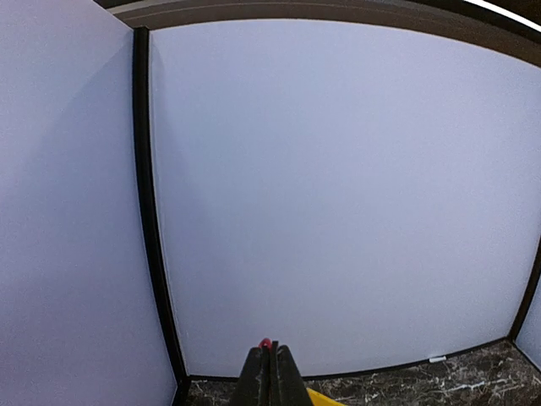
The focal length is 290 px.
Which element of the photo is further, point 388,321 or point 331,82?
point 388,321

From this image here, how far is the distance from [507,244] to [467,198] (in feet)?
0.852

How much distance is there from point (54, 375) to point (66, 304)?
10.1cm

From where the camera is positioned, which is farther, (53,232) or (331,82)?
(331,82)

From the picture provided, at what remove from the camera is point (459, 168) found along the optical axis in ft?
2.024

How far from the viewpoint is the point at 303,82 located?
57.5cm

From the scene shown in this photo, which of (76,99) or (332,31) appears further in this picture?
(332,31)

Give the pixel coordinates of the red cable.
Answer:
(264, 343)

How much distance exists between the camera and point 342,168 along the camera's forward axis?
620 mm

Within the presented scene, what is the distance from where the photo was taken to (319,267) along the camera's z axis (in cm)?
67.6

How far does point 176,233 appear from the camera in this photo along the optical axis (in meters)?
0.656

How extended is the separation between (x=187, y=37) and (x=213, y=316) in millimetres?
677

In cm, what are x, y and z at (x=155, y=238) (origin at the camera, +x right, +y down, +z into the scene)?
(-24.7, 7.7, 62.9)

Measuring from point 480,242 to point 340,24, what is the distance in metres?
0.689

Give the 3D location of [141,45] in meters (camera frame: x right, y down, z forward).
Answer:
(-0.265, -0.345, 0.527)

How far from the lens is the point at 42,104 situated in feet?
0.907

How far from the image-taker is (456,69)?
0.556 meters

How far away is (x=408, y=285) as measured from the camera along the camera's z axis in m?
0.692
